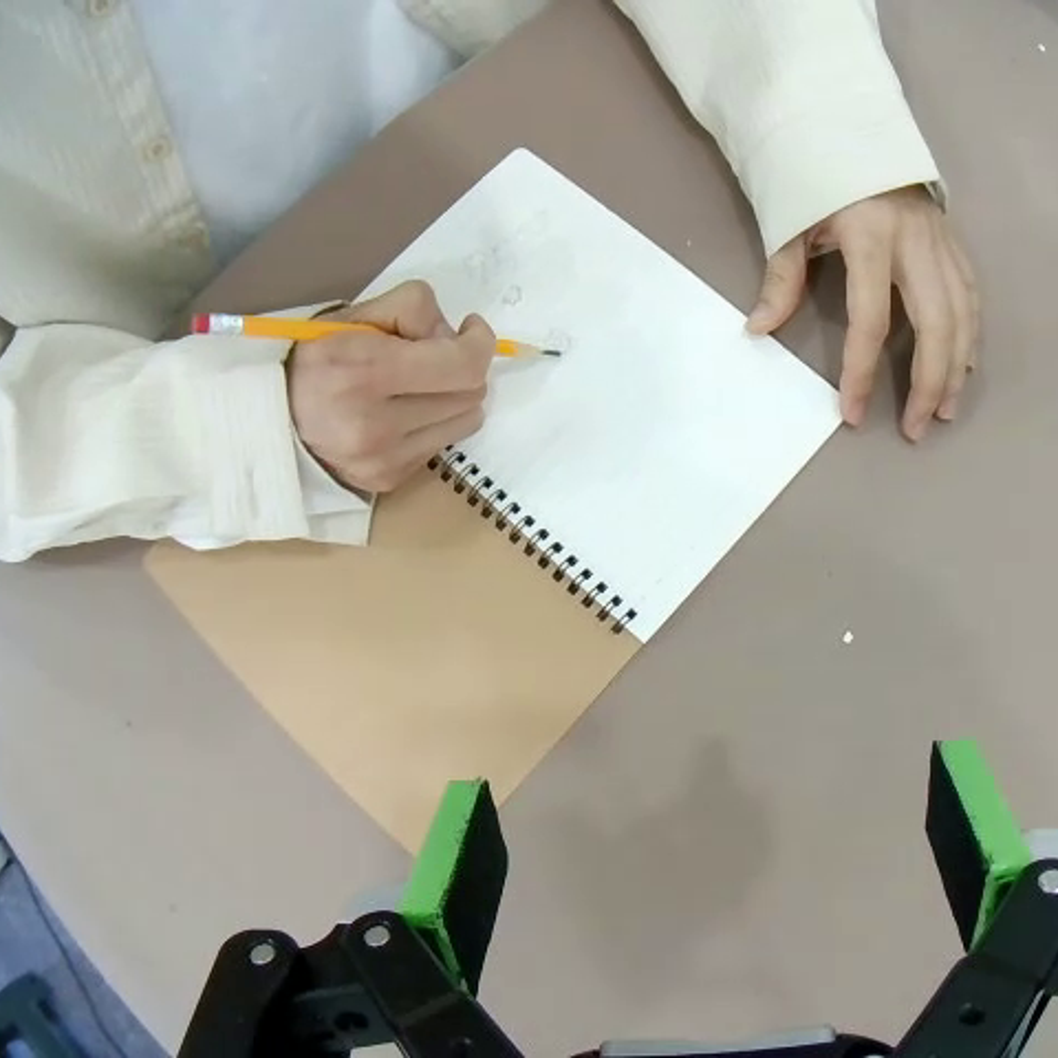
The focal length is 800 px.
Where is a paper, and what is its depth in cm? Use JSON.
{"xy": [644, 446], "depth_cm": 34.4}
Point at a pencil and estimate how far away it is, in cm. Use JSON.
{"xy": [272, 320], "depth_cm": 27.4}
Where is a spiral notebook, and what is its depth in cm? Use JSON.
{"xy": [428, 655], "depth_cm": 33.4}
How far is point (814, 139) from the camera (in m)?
0.307
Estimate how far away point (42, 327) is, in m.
0.295
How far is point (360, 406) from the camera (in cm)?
27.9
